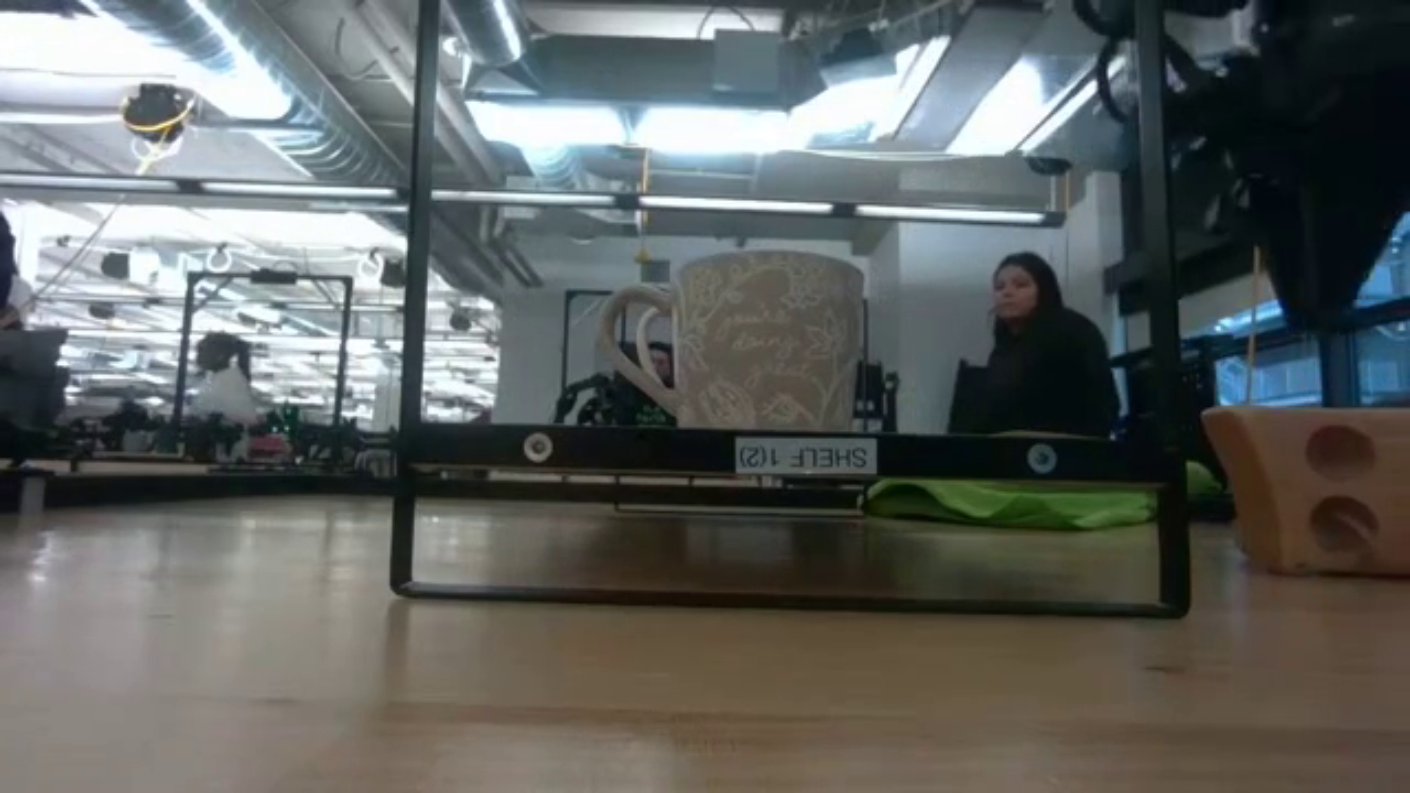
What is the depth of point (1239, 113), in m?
0.356
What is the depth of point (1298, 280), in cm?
37.3
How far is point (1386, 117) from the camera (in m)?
0.307
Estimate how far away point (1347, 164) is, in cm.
32.9
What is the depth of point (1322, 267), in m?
0.332
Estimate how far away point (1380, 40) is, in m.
0.280
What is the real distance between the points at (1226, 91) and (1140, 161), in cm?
5.7
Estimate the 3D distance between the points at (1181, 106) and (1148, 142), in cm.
2.5
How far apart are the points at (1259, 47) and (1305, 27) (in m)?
0.018
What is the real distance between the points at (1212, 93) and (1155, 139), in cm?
3.1
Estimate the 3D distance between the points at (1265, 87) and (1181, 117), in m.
0.036
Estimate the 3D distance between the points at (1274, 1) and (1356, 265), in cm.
14.7
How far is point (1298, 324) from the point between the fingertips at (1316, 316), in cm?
1.8
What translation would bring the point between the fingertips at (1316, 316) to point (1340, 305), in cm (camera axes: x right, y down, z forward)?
-0.7, -0.3, -2.1
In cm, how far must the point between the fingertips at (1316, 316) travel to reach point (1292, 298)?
2.3
